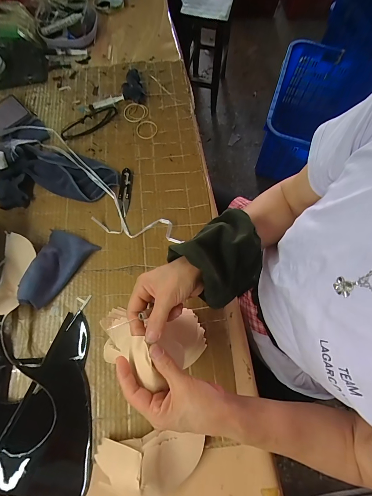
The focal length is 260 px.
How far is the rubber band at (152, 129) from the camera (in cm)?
57.6
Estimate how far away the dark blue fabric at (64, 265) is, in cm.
45.5
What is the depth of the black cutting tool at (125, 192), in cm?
52.5
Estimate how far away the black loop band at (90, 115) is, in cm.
57.2
